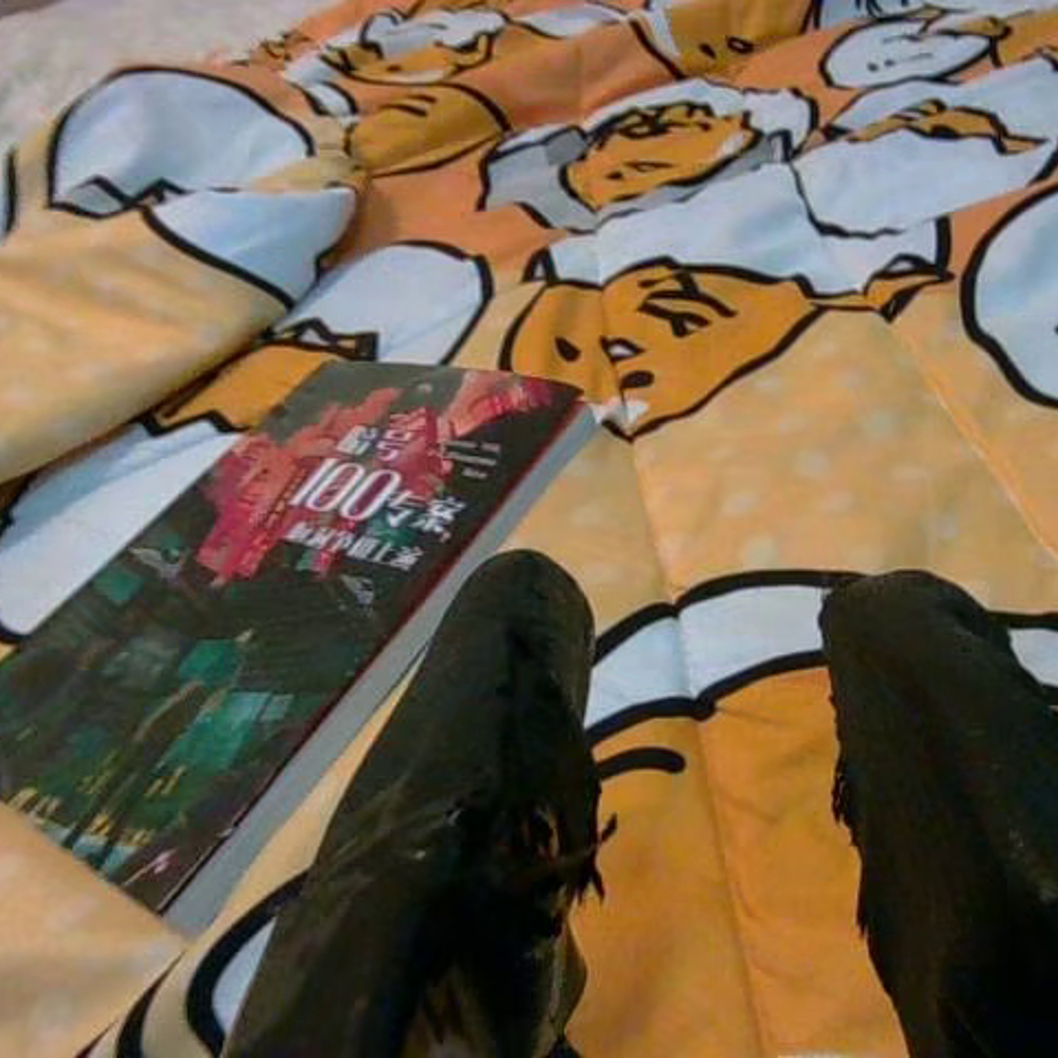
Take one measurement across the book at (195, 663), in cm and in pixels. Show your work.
Actual size ≈ 19.6 cm
Opposite edges: (56, 840), (431, 367)
Apparent size = √((431 - 56)² + (840 - 367)²) = 604 px
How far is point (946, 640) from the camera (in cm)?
8.2
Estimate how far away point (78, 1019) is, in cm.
21.1
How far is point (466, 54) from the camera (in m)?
0.692
